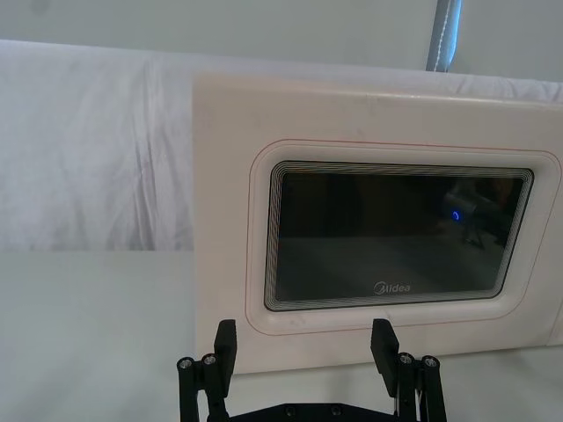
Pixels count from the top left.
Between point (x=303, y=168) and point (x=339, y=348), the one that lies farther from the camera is point (x=339, y=348).
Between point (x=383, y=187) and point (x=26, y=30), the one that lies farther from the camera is point (x=26, y=30).
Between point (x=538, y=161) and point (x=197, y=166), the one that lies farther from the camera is point (x=538, y=161).
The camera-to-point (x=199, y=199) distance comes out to 24.0 centimetres.
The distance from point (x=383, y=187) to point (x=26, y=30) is 80.9 centimetres.
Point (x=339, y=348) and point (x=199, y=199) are 18.4 centimetres apart.
